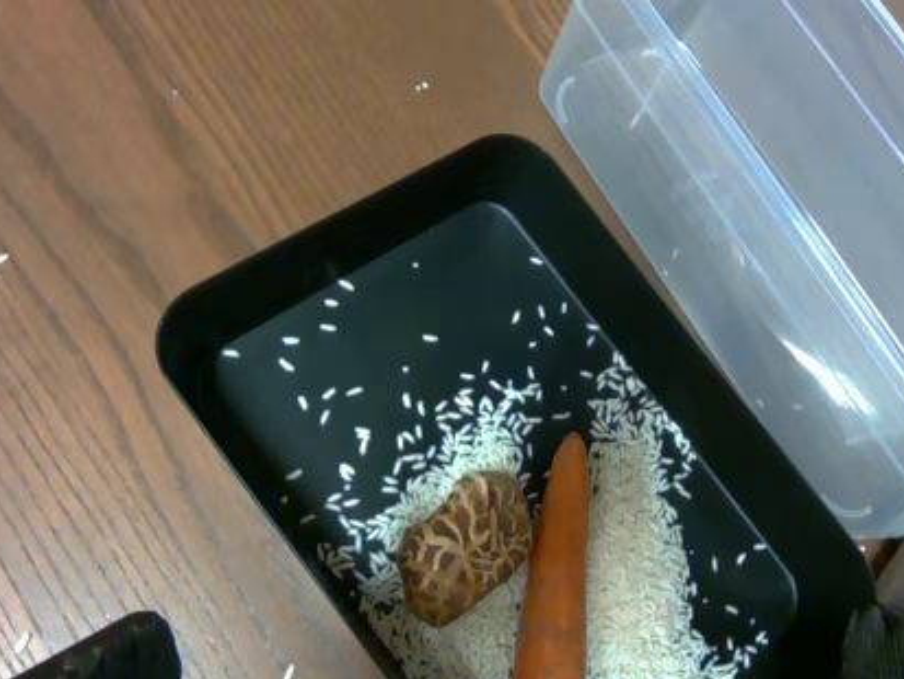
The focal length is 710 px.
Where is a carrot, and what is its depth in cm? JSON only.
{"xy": [550, 647], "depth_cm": 26.9}
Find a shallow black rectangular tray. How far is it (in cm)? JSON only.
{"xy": [482, 211], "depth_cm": 34.6}
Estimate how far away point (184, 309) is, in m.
0.256
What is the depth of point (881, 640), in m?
0.087
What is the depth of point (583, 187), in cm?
37.4
